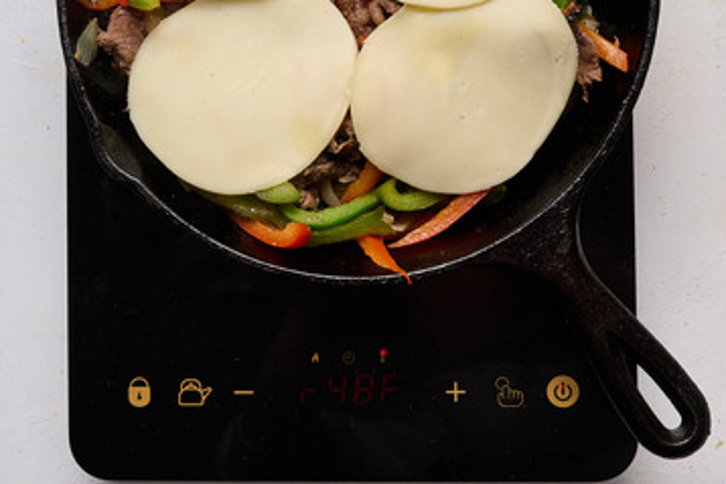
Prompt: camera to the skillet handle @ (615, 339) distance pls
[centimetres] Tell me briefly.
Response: Close to 75.5 cm.

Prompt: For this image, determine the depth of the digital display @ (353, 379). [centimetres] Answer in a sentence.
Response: The depth is 83.2 cm.

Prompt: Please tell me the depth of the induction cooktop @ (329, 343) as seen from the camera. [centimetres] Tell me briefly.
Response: Roughly 83.3 cm.

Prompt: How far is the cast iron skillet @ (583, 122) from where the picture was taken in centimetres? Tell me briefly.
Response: Somewhere near 79.3 cm.

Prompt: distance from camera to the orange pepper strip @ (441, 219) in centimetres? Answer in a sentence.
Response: It's roughly 77.2 cm from the lens.

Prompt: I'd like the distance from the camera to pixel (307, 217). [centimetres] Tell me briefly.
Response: Looks like 76.1 cm.

